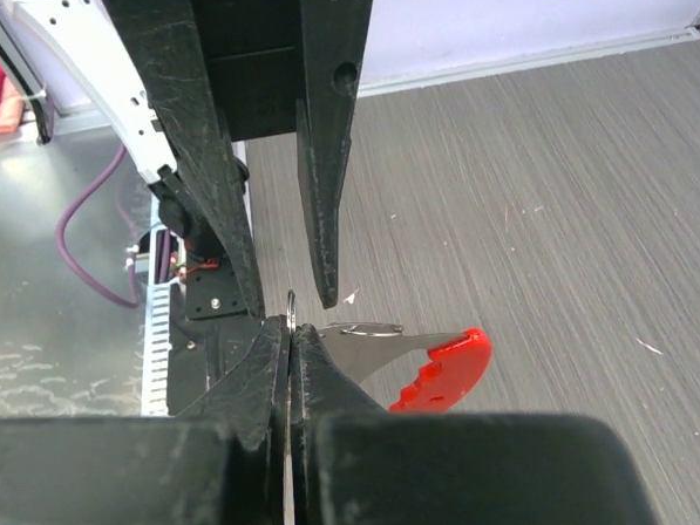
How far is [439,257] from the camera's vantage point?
579 millimetres

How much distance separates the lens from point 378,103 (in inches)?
28.50

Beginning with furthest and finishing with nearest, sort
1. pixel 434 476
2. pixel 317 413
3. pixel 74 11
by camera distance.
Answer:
pixel 74 11
pixel 317 413
pixel 434 476

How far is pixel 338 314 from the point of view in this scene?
0.54m

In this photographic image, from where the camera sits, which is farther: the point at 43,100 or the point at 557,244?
the point at 43,100

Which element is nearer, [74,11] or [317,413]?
[317,413]

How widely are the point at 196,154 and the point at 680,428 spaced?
0.50 meters

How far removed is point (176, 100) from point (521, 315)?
46.4 centimetres

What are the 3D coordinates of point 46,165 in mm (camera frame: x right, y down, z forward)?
(-433, -139, 686)

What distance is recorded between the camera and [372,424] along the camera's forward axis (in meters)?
0.04

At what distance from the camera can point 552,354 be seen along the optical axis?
51.3cm

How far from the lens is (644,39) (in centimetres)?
79.4

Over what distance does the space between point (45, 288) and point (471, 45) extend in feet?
2.31

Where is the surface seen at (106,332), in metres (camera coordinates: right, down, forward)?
(-0.271, 0.078, 0.537)

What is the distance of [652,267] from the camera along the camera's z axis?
56.4 cm

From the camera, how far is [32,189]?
662mm

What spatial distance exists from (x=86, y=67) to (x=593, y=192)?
55.4cm

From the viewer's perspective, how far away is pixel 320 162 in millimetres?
163

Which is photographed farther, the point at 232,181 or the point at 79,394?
the point at 79,394

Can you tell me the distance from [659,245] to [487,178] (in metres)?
0.20

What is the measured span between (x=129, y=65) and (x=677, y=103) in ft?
2.20

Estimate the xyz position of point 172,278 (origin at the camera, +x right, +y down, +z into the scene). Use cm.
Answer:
(-20.6, 1.9, 57.4)

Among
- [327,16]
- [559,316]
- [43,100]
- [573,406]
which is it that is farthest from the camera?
[43,100]
